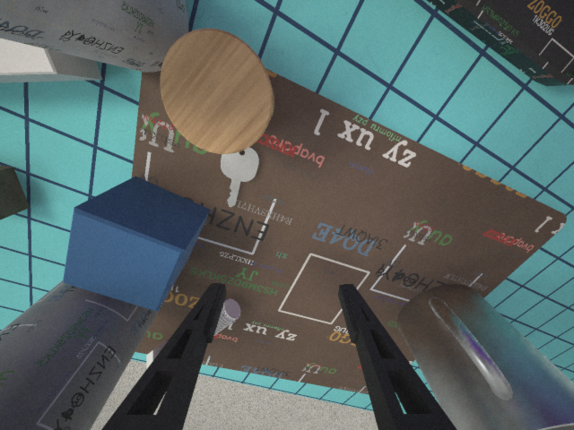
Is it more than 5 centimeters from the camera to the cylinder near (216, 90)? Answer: Yes.
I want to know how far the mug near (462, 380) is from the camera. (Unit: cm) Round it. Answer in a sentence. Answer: The mug near (462, 380) appears at a camera distance of 16 centimeters.
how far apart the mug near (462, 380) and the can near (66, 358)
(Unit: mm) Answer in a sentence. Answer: A string stretched from the mug near (462, 380) to the can near (66, 358) would measure 245 millimeters.
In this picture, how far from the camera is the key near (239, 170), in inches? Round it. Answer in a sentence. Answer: The key near (239, 170) lies at roughly 6 inches from the camera.
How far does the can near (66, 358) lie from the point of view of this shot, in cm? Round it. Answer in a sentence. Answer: The can near (66, 358) lies at roughly 11 centimeters from the camera.
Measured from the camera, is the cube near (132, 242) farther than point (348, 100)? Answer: No.
